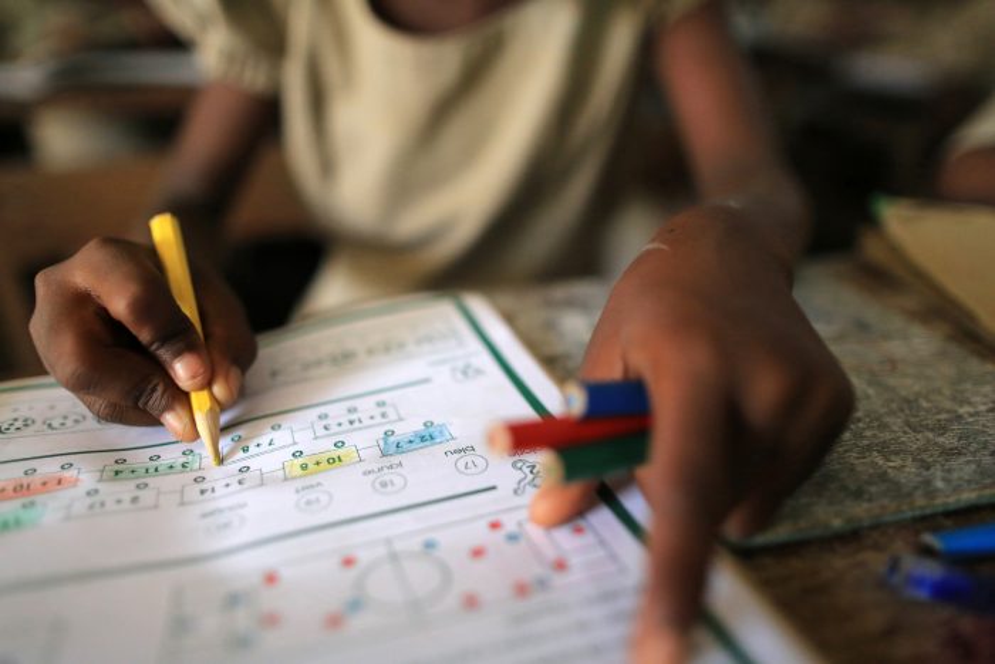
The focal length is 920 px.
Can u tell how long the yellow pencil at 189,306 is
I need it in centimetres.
Roughly 11.1cm.
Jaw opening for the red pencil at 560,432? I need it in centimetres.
That'd be about 0.9cm.
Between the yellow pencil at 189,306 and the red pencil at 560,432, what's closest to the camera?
The closer one is the red pencil.
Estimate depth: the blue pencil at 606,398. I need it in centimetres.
It's roughly 27.5cm from the lens.
